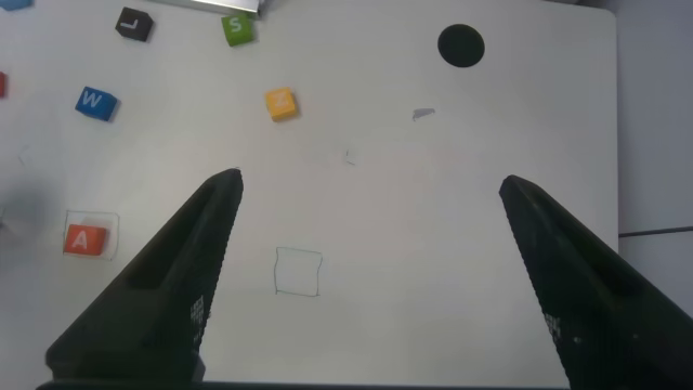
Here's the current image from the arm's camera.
- I'm wondering whether the orange block seen at (85,238) is less wide than 2 centimetres. True or false?
- False.
